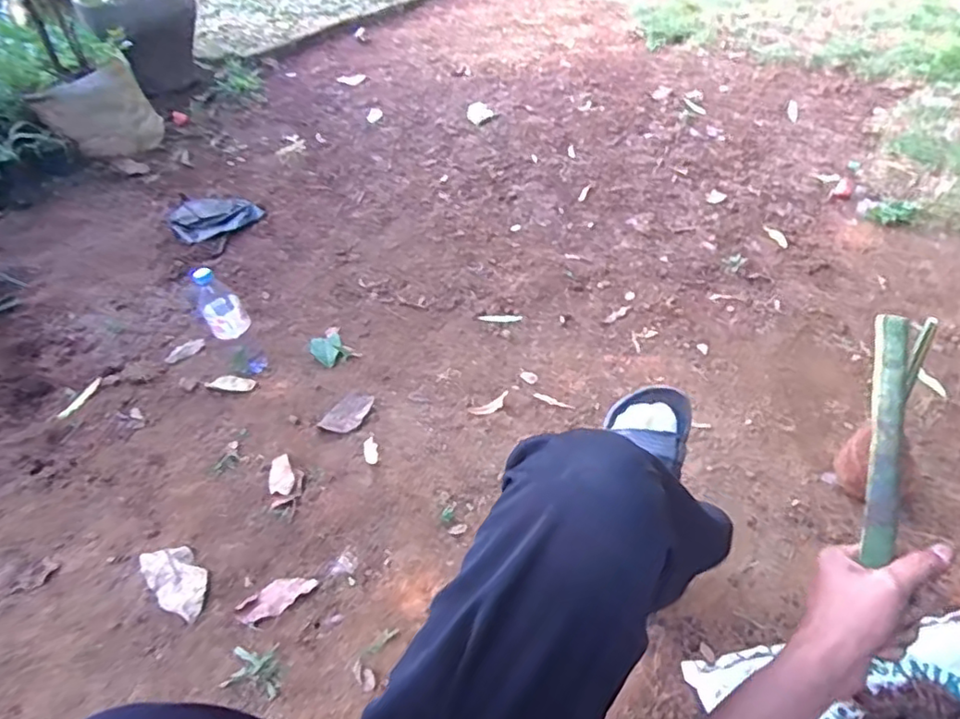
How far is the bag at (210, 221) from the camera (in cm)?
172.3
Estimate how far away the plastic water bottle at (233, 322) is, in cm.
119.8
